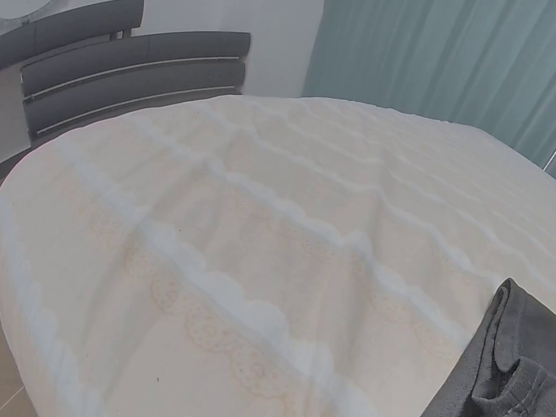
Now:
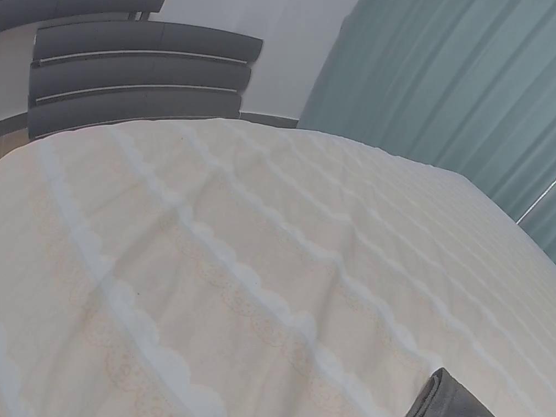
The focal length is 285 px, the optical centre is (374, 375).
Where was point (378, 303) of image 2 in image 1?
[427, 228]
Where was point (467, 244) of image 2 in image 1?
[500, 184]
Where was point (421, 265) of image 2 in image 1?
[461, 199]
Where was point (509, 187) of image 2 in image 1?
[529, 135]
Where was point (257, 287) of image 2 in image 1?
[302, 217]
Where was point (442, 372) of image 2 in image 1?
[510, 283]
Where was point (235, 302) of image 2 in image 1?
[282, 229]
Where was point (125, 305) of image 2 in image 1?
[167, 240]
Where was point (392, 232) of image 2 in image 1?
[425, 172]
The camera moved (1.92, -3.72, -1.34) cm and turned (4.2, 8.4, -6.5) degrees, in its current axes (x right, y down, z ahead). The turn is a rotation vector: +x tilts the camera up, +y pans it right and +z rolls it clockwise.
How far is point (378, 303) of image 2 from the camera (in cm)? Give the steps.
In image 1: (427, 228)
Lens distortion: too large to triangulate
Depth ≈ 23.7 cm
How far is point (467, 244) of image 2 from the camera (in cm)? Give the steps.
In image 1: (500, 184)
Lens distortion: too large to triangulate
Depth ≈ 46.9 cm
